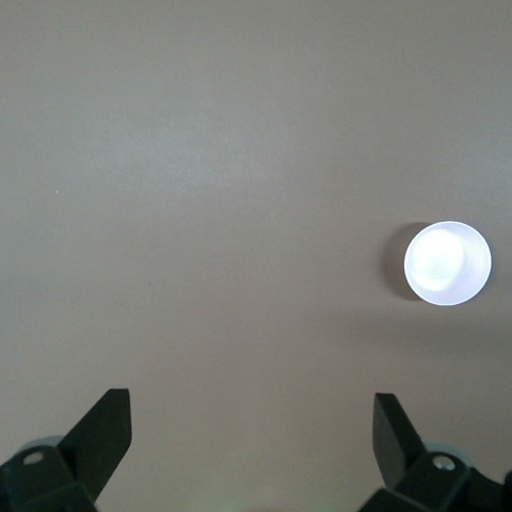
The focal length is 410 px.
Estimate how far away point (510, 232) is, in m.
0.610
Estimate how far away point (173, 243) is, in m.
0.654
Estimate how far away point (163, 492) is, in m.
0.707
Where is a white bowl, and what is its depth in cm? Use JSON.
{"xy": [447, 264], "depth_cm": 61.9}
